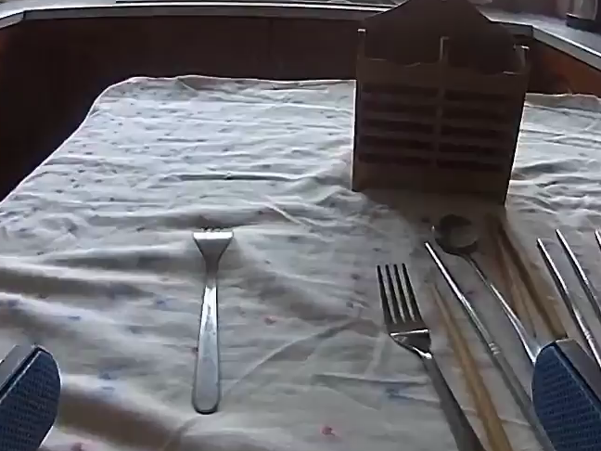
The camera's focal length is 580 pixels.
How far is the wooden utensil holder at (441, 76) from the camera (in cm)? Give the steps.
Real size ≈ 14.2 cm
Opposite edges: (356, 80), (524, 96)
Apparent size = √((524 - 356)² + (96 - 80)²) = 169 px
Depth = focal length × real size / apparent size = 580 × 14.2 / 169 = 48.7 cm
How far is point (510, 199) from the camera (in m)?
0.49
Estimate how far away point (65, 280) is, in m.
0.34
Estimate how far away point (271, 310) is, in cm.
33.3
